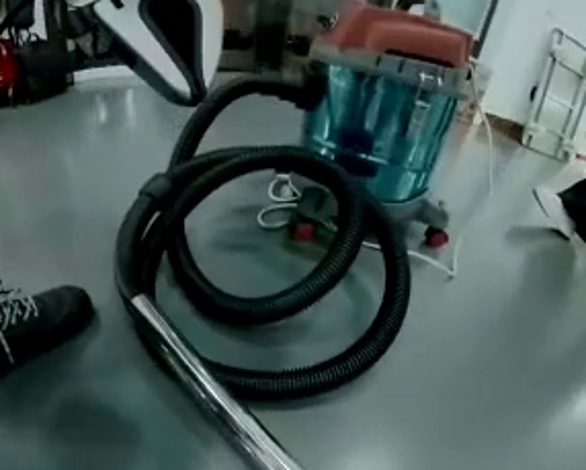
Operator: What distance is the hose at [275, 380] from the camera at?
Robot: 35.0 centimeters.
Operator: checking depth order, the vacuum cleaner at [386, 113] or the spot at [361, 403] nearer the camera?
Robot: The spot at [361, 403].
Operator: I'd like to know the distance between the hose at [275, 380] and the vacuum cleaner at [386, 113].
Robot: 48.1 centimeters.
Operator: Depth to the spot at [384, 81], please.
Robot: 52.2 centimeters.
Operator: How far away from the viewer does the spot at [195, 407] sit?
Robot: 34.4 centimeters.
